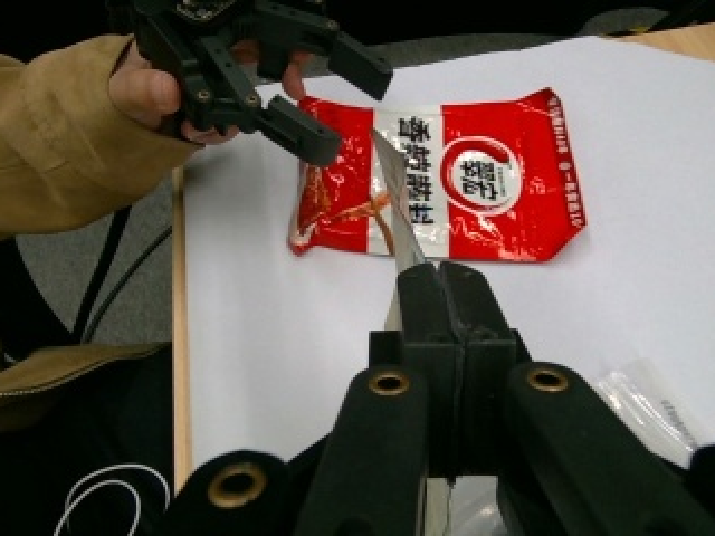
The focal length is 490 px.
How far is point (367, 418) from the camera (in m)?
0.063
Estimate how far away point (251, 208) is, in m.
0.372
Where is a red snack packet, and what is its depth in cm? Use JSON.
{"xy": [492, 182], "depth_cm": 38.2}
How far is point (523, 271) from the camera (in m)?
0.346
